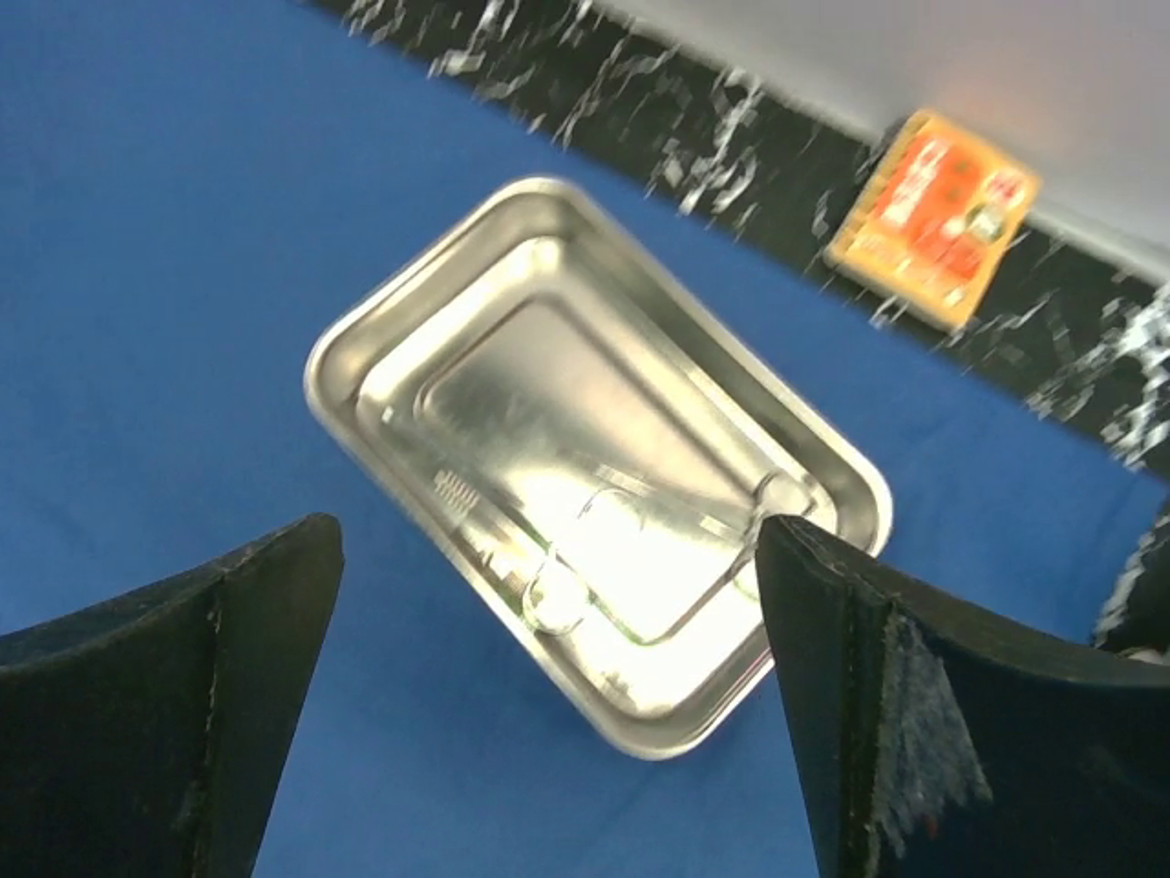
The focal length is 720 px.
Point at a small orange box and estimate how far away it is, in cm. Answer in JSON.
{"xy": [933, 224], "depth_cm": 38.1}
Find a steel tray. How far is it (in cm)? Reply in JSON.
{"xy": [571, 425], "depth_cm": 36.1}
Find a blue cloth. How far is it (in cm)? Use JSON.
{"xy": [222, 165], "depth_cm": 39.2}
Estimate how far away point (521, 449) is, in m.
0.357
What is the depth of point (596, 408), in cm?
36.3
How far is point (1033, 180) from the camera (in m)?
0.392
